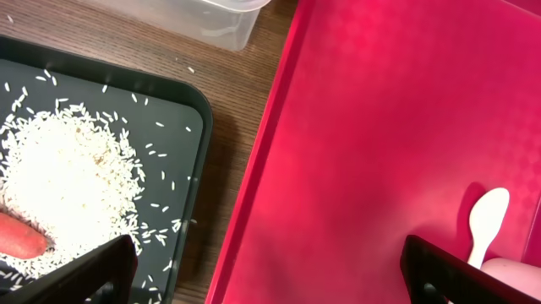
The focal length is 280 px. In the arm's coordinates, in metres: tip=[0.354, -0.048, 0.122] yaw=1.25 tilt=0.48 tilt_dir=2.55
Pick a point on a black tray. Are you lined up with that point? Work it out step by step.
Black tray: pixel (183, 169)
Where the gripper would land: (247, 196)
Offset right in the picture ≈ -0.050 m
Offset up in the picture ≈ 0.021 m
Picture right, in the arm's axes = (cos(yaw), sin(yaw)) = (cos(1.25), sin(1.25)) = (0.315, 0.949)
Picture up, in the arm's axes = (-sin(yaw), cos(yaw)) = (-0.949, 0.315)
Move = offset right × picture right + offset up × picture up = -0.050 × (0.315, 0.949) + 0.021 × (-0.949, 0.315) = (-0.036, -0.041) m
Target = tip + move = (0.354, -0.048) + (-0.036, -0.041) = (0.318, -0.089) m
Distance to move = √((-0.036)² + (-0.041)²) = 0.055 m
Lined up (within 0.02 m)? 0.055 ≥ 0.02, so no
